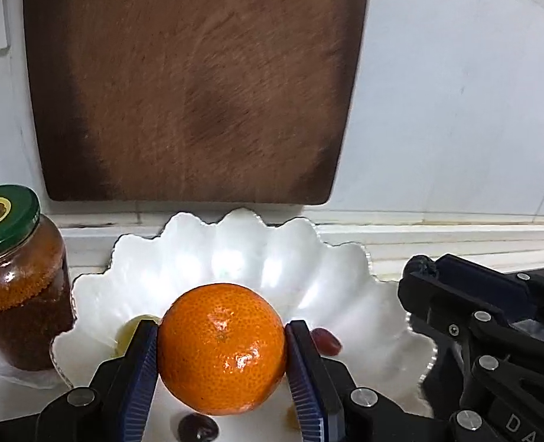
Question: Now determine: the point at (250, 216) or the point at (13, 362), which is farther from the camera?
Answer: the point at (250, 216)

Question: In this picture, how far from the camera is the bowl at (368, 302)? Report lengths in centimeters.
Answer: 32.5 cm

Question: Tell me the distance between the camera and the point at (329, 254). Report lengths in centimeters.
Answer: 35.7 cm

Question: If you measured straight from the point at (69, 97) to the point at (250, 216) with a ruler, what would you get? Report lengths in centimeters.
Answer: 20.7 cm

